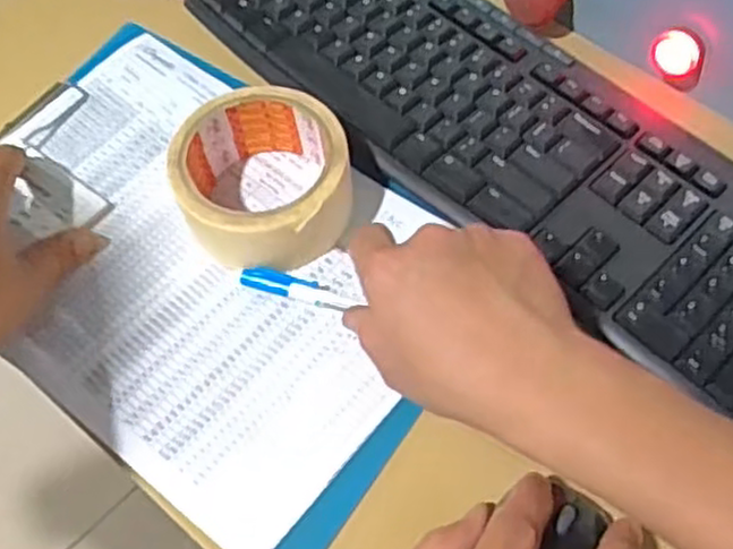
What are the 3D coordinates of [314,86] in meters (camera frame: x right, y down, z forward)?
(-0.032, -0.117, 0.521)

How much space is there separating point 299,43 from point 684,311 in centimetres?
29.1

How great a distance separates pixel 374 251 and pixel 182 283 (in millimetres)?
144

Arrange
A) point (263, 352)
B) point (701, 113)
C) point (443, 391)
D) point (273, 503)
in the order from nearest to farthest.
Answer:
point (443, 391) < point (273, 503) < point (263, 352) < point (701, 113)

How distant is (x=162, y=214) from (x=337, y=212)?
0.106 meters

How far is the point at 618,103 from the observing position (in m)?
0.500

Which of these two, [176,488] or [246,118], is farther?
[246,118]

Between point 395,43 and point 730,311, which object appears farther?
point 395,43

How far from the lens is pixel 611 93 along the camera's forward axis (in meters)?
0.507

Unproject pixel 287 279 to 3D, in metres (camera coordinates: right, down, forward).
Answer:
(-0.043, 0.003, 0.461)

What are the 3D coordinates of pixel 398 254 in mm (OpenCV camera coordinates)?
(15, -9, 375)

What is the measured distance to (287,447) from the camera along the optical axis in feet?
1.389

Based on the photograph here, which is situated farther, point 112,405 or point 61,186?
point 61,186

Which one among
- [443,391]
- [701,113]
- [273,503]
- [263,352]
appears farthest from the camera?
[701,113]

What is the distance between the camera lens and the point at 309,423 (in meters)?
0.430

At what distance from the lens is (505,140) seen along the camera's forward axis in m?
0.490

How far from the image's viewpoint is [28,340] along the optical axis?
1.501 ft

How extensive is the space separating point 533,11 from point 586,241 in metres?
0.170

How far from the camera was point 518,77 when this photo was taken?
0.514m

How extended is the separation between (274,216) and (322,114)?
7.0cm

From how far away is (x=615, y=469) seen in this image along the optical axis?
0.310 m

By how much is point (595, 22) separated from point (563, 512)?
340 millimetres

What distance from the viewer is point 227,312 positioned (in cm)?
46.5
